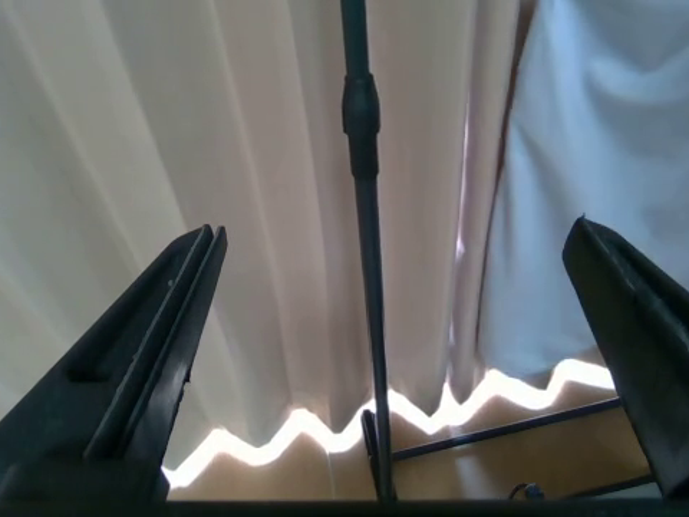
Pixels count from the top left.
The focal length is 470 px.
Q1. Depth to pixel (224, 43), please.
Options: 1145 mm | 575 mm | 2280 mm
A1. 575 mm

Q2. Depth to pixel (332, 310), please.
Options: 1865 mm | 851 mm
A2. 851 mm

Q3. Depth to pixel (269, 315), please.
Options: 1828 mm | 880 mm
A3. 880 mm

Q4. Depth to pixel (422, 368), please.
Options: 1944 mm | 1001 mm | 3776 mm | 7333 mm
A4. 1001 mm

Q5. Depth to pixel (259, 277), please.
Options: 187 mm | 1695 mm | 390 mm | 813 mm
A5. 813 mm

Q6. Depth to pixel (541, 405), please.
Options: 689 mm | 1076 mm
A6. 1076 mm

